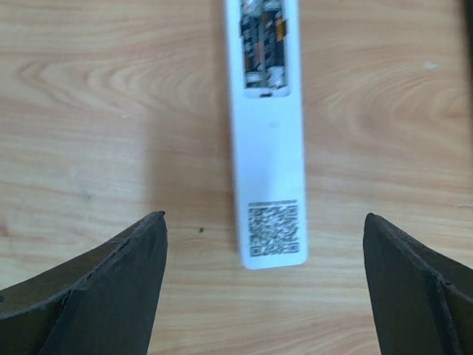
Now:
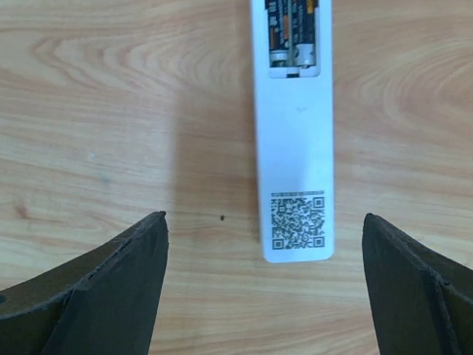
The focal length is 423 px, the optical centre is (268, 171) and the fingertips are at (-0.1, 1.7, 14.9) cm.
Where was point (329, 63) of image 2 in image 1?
[298, 84]
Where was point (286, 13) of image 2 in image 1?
[258, 40]
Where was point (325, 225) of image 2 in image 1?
[299, 232]
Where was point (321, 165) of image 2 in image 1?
[293, 177]
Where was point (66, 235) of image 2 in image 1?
[48, 252]
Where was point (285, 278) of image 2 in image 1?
[261, 286]
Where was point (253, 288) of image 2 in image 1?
[231, 297]
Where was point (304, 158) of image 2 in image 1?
[278, 170]
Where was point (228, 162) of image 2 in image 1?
[206, 177]
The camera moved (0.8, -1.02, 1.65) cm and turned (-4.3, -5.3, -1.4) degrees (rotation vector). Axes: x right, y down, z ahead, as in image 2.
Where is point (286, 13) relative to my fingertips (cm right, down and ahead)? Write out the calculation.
Same point in image 1: (258, 40)
Lens distortion: small
Without the rotation = (258, 40) rotated by (4.3, 5.3, 1.4) degrees = (301, 4)
Parallax in x = 301 - 286 = 15 px
Pixels from centre = 301 - 268 = 33 px
Depth = (focal length * move right - pixels from centre * move ahead) / parallax = (423 * 0.8 - 33 * 1.65) / 15 = (338.4 - 54.45) / 15 = 283.95 / 15 = 18.9 cm
Right of the camera = (x - centre x) * depth / focal length = (286 - 268) * 18.9 / 423 = 0.8 cm
Down from the camera = (y - centre y) * depth / focal length = (13 - 171) * 18.9 / 423 = -7.1 cm
Offset = (right, down, depth) - fingertips = (0.8, -7.1, 18.9) - (-0.1, 1.7, 14.9) = (0.9, -8.8, 4.0) cm
Between the fingers? no
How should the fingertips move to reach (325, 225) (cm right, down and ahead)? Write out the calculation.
Same point in image 1: (299, 232)
Lens distortion: small
Without the rotation = (299, 232) rotated by (4.3, 5.3, 1.4) degrees = (337, 202)
Parallax in y = 202 - 225 = -23 px
Pixels from centre = 202 - 171 = 31 px
Depth = (focal length * move down - pixels from centre * move ahead) / parallax = (423 * (-1.02) - 31 * 1.65) / (-23) = (-431.46 - 51.15) / (-23) = -482.61 / (-23) = 21.0 cm
Right of the camera = (x - centre x) * depth / focal length = (325 - 268) * 21.0 / 423 = 2.8 cm
Down from the camera = (y - centre y) * depth / focal length = (225 - 171) * 21.0 / 423 = 2.7 cm
Offset = (right, down, depth) - fingertips = (2.8, 2.7, 21.0) - (-0.1, 1.7, 14.9) = (2.9, 1.0, 6.1) cm
Between the fingers? no
